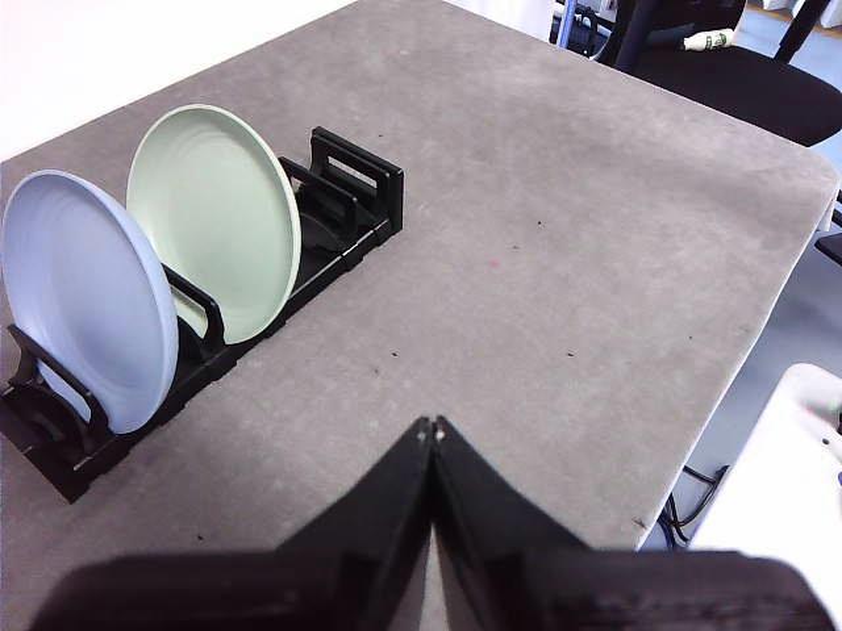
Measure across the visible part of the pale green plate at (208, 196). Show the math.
Actual span ≈ 18.2 cm
Edge pixels: (153, 125), (287, 294)
Span in the image = √((287 - 153)² + (294 - 125)²) = 216 px
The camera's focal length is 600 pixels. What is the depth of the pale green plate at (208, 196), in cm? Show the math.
Distance = focal length · actual span / span in the image = 600 · 18.2 / 216 = 50.6 cm
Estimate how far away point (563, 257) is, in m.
0.646
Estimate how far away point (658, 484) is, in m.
0.481
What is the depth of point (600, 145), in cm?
78.3
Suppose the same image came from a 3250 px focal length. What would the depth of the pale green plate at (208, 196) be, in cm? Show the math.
Distance = focal length · actual span / span in the image = 3250 · 18.2 / 216 = 273.8 cm
